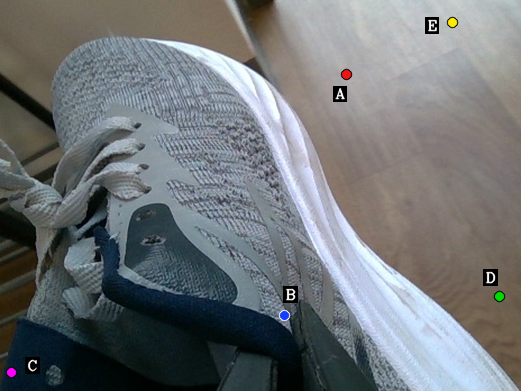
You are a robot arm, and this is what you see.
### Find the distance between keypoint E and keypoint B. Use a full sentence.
A straight line from keypoint E to keypoint B would be 76.1 cm long.

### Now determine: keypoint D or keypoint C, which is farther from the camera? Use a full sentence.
Out of keypoint D and keypoint C, the one further from the camera is keypoint D.

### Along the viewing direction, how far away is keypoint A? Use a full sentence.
The estimated depth of keypoint A from the camera is 74.4 cm.

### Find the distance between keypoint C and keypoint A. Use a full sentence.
The distance of keypoint C from keypoint A is about 70.8 cm.

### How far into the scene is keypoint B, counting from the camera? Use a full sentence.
The image puts keypoint B at a depth of 8.6 cm.

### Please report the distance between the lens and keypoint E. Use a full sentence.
The estimated depth of keypoint E from the camera is 72.0 cm.

